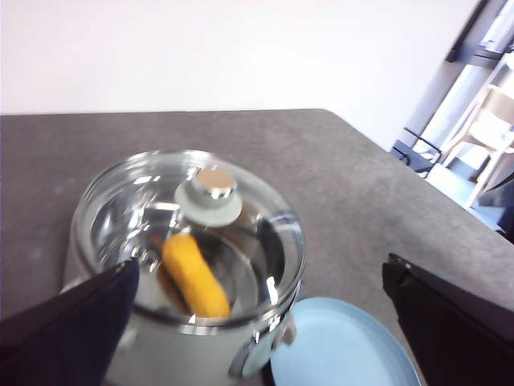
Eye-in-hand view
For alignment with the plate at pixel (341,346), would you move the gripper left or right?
Right

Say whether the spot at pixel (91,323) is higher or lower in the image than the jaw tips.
Lower

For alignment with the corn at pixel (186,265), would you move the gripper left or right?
Left

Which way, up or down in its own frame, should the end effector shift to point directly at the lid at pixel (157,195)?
Down

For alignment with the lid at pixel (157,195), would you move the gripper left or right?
Left

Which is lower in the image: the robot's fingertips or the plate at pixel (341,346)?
The plate at pixel (341,346)

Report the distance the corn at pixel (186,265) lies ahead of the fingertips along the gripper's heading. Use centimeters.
Roughly 24.8 cm

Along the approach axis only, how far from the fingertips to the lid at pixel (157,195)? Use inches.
Roughly 11.6 in

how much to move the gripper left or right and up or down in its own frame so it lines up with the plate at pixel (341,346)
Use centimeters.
10.4 cm to the right, then 28.6 cm down

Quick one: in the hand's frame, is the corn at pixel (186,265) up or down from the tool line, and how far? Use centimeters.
15.3 cm down

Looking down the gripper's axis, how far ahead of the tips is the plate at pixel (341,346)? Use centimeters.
Roughly 26.7 cm

